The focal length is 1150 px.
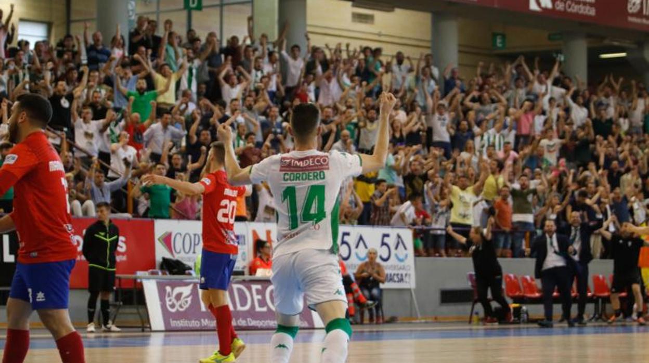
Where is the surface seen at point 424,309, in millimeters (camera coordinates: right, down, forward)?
(2371, 3051, 27484)

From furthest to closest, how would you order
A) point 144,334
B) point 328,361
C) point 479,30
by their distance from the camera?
point 479,30
point 144,334
point 328,361

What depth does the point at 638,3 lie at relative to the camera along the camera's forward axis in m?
40.7

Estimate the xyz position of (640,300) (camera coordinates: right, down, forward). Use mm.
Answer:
(7631, 2883, 27891)

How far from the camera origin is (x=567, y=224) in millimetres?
29250

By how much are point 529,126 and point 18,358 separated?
26.0 m

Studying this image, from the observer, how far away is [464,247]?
93.6ft

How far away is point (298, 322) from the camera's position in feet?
29.6

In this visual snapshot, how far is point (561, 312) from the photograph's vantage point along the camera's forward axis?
3088 centimetres

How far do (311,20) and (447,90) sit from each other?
12259 mm

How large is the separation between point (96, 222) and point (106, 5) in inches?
383

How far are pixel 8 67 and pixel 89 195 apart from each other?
3764mm

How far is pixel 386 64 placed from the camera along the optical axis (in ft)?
105

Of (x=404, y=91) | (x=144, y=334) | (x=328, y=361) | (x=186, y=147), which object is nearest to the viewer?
(x=328, y=361)

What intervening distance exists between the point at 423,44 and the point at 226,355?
36662mm

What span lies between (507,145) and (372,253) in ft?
22.6

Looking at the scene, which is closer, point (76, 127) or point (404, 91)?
point (76, 127)

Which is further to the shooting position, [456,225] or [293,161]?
[456,225]

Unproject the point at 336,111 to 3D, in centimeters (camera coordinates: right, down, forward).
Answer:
(29, -176, 2911)

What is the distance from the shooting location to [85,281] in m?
21.6

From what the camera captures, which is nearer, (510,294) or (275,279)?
(275,279)

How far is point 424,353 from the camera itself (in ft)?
47.4

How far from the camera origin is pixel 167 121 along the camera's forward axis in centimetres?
2402
